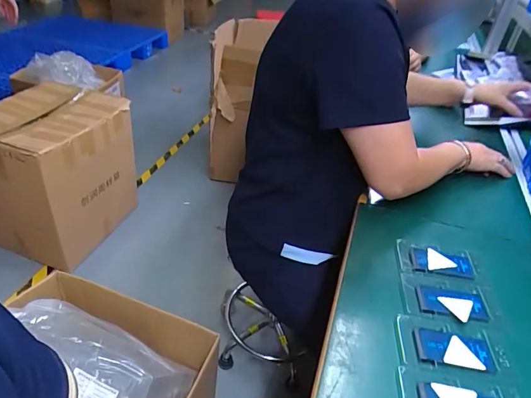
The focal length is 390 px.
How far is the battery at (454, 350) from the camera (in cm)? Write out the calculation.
Opposite edges: (415, 344), (492, 357)
Actual size ≈ 9.4 cm
Size in pixels = √((492 − 415)² + (357 − 344)²) = 78 px
Distance = focal length × actual size / size in pixels = 390 × 9.4 / 78 = 47.0 cm
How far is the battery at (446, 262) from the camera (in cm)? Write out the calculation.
Opposite edges: (410, 257), (472, 266)
Actual size ≈ 9.4 cm
Size in pixels = √((472 − 410)² + (266 − 257)²) = 63 px
Distance = focal length × actual size / size in pixels = 390 × 9.4 / 63 = 58.2 cm
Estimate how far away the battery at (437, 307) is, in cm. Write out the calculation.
Opposite edges: (417, 297), (486, 307)
Actual size ≈ 9.5 cm
Size in pixels = √((486 − 417)² + (307 − 297)²) = 70 px
Distance = focal length × actual size / size in pixels = 390 × 9.5 / 70 = 52.9 cm
